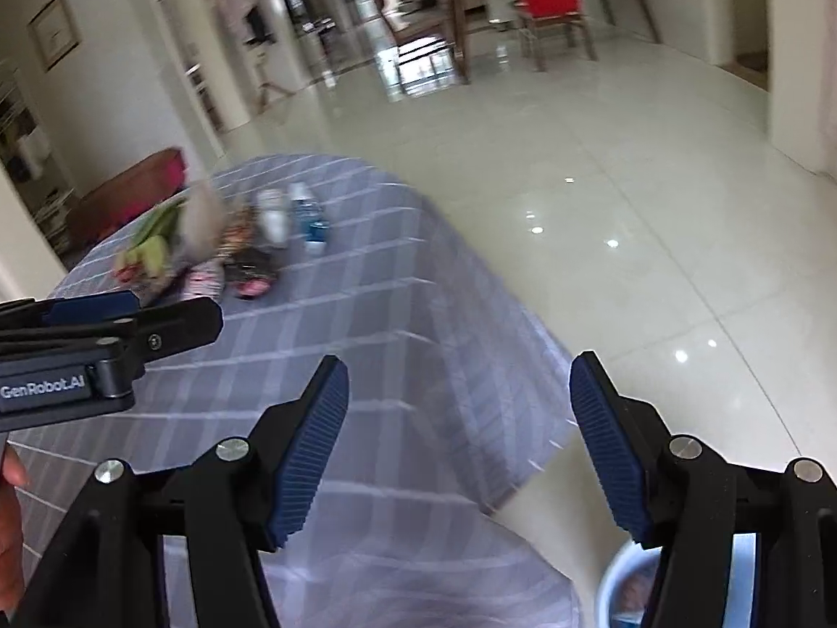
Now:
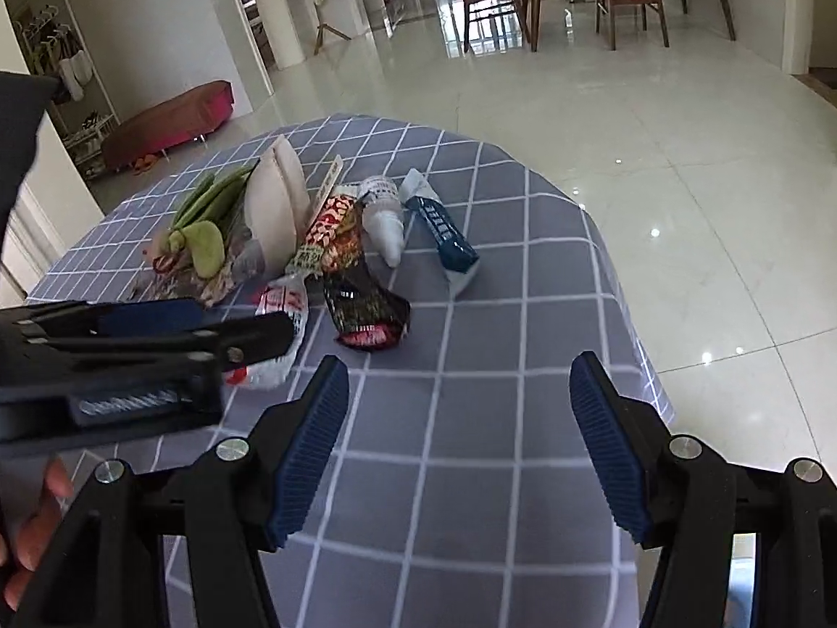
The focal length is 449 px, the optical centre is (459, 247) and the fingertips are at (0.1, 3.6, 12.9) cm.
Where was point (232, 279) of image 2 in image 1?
[173, 270]
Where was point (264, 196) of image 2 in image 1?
[194, 214]
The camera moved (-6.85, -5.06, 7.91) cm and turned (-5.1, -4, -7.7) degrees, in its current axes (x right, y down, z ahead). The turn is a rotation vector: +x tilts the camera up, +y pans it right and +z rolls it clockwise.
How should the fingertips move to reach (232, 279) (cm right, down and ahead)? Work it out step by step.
Same point in image 1: (173, 270)
Lens distortion: large, but it has little effect on this depth
Without the rotation = (173, 270) rotated by (5.1, 4, 7.7) degrees = (217, 195)
Shift in y = 195 - 279 = -84 px
Pixels from centre = 195 - 247 = -52 px
Depth = (focal length · move down - pixels from centre · move ahead) / shift = (449 · (-5.06) - (-52) · 7.91) / (-84) = (-2271.94 - (-411.32)) / (-84) = -1860.62 / (-84) = 22.2 cm
Right of the camera ≈ -12.4 cm
Down from the camera ≈ 1.7 cm
Offset = (right, down, depth) - fingertips = (-12.4, 1.7, 22.2) - (0.1, 3.6, 12.9) = (-12.5, -1.9, 9.3) cm
Between the fingers? no
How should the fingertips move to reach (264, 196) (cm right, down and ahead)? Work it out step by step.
Same point in image 1: (194, 214)
Lens distortion: too large to triangulate
Depth by eye ≈ 23.3 cm
Right of the camera ≈ -10.9 cm
Down from the camera ≈ -2.9 cm
Offset = (right, down, depth) - fingertips = (-10.9, -2.9, 23.3) - (0.1, 3.6, 12.9) = (-11.0, -6.5, 10.4) cm
Between the fingers? no
